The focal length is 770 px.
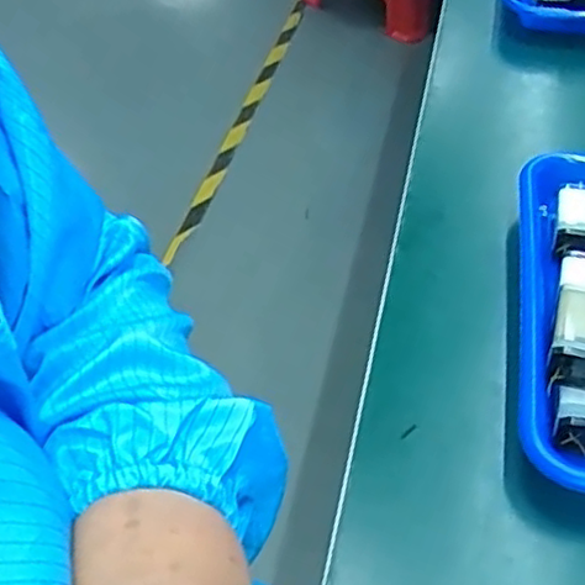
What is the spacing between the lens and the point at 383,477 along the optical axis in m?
0.36

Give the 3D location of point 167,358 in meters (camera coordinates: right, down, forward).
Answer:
(-0.049, 0.026, 0.322)

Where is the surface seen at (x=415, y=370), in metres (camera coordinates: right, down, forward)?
(0.066, 0.042, 0.409)

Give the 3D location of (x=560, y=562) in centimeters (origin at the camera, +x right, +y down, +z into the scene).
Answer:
(12.1, 12.2, 33.5)

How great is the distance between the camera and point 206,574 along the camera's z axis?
0.23 metres

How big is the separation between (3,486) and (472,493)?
21.4 cm

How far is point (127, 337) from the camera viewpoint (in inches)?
12.44

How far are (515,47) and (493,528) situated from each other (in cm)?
46.2

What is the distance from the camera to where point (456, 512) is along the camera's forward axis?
13.72 inches

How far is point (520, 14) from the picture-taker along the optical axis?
65.6 centimetres

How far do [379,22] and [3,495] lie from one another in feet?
7.69

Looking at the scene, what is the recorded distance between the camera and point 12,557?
213 millimetres

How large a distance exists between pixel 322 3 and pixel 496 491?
2385 mm

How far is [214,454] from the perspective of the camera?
279 mm

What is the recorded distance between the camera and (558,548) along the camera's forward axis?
33.9 centimetres

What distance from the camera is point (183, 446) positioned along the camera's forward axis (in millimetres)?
277

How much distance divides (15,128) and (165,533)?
0.16m

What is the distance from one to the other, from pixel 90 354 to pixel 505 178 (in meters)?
0.33
